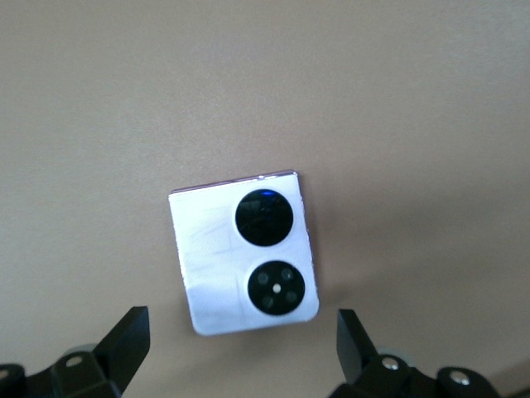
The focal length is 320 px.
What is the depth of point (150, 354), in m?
0.201
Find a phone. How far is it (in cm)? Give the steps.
Pixel: (245, 248)
Opposite edges: (232, 182), (258, 327)
Span in pixels = √((258 − 232)² + (327 − 182)²) = 147 px
Physical span ≈ 8.3 cm
Distance = focal length × physical span ÷ span in pixels = 320 × 8.3 ÷ 147 = 18.1 cm
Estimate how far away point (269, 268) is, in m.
0.178
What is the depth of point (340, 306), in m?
0.194
